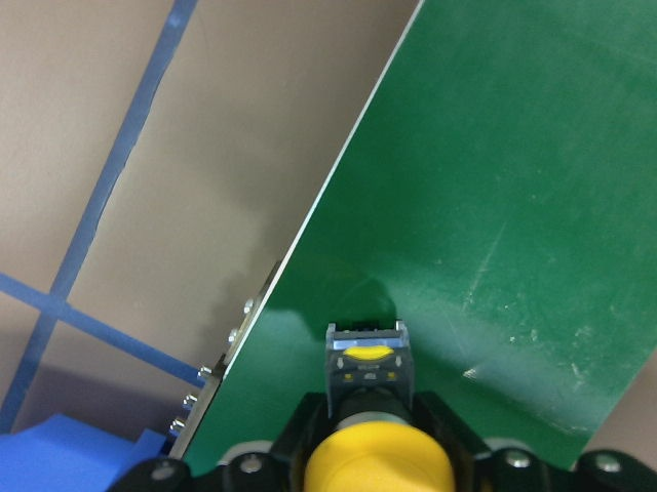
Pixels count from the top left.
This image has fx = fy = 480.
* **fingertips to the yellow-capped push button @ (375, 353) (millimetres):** 24
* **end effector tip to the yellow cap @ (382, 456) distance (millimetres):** 46
